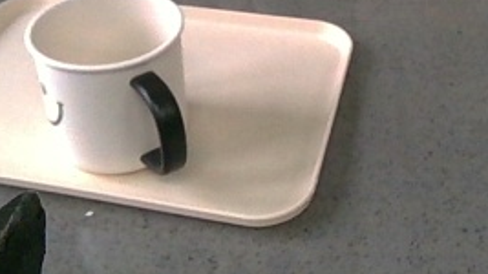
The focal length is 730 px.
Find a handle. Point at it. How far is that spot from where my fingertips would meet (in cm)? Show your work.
Where the fingertips would meet: pixel (344, 217), depth: about 10.0 cm
Handle: pixel (163, 159), depth: about 42.0 cm
Forward = object depth - fingertip depth = 42.0 - 10.0 = 32.0 cm
Right of the fingertips: about -7.9 cm
Down from the fingertips: about 3.9 cm
Straight-line distance = sqrt(forward^2 + right^2 + down^2) = sqrt(32.0^2 + (-7.9)^2 + 3.9^2) = 33.2 cm
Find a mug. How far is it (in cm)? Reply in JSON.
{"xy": [106, 46], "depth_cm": 48.4}
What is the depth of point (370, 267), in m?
0.396
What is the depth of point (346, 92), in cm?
53.3
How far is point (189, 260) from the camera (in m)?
0.401
